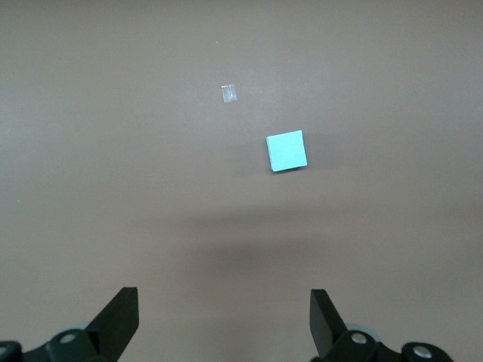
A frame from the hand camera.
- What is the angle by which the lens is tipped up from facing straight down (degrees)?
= 8
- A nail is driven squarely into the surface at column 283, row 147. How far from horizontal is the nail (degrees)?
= 88
